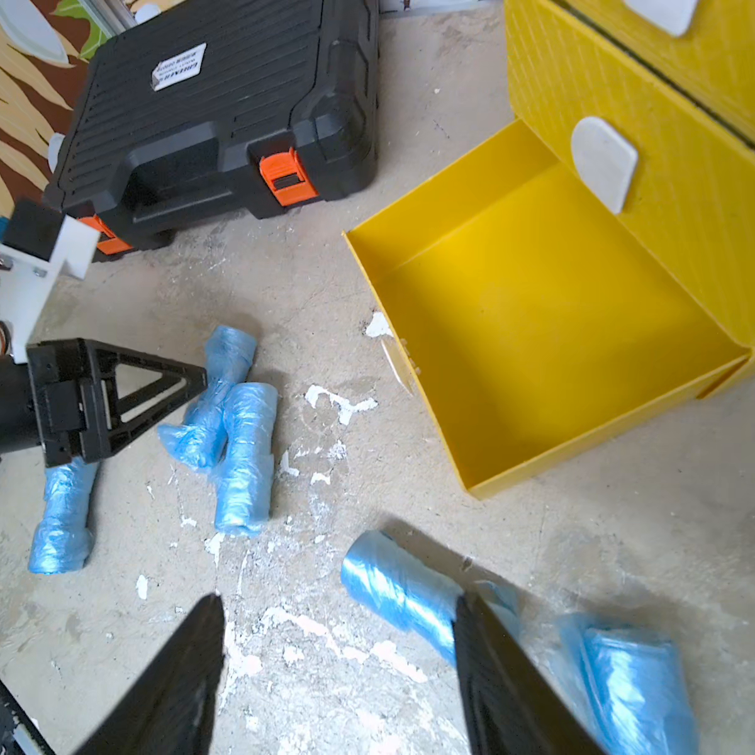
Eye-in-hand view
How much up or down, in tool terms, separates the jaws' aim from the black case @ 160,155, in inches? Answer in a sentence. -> The up/down offset of the black case from the tool axis, in the gripper frame, is 3.3 inches up.
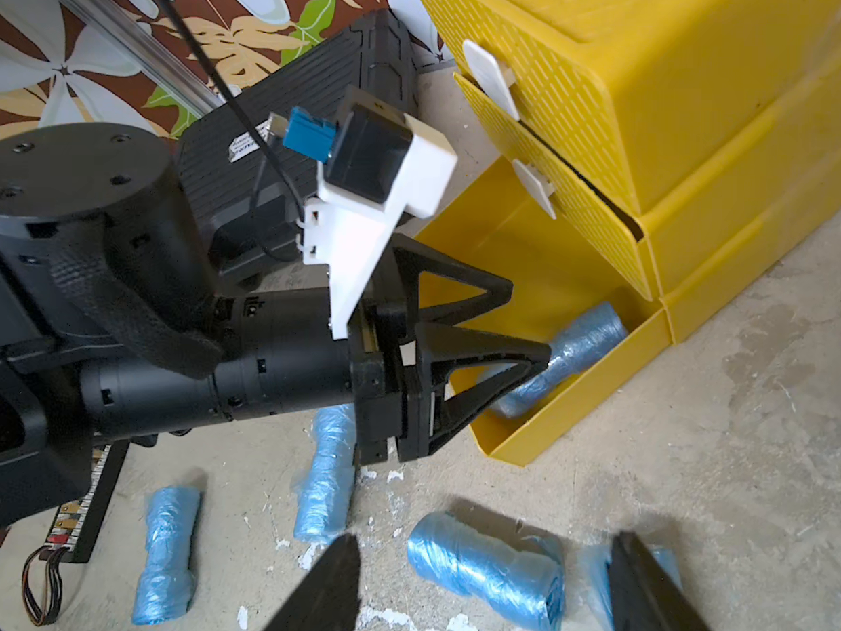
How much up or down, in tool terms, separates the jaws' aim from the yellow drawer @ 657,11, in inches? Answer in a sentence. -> The up/down offset of the yellow drawer @ 657,11 from the tool axis, in the gripper frame, is 3.9 inches up.
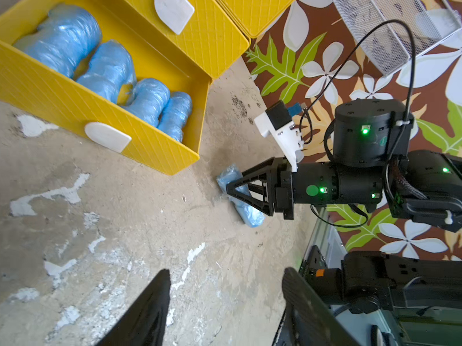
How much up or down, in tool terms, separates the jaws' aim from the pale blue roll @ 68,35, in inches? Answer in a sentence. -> The up/down offset of the pale blue roll @ 68,35 from the tool axis, in the gripper frame, is 4.5 inches up.
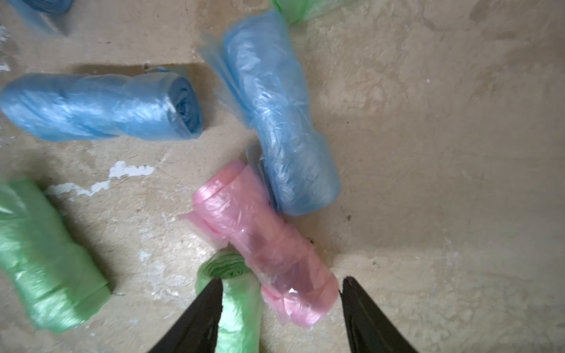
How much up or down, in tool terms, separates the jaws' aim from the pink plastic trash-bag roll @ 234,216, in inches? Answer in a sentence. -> The up/down offset of the pink plastic trash-bag roll @ 234,216 from the tool axis, in the gripper frame, is 0.8 inches up.
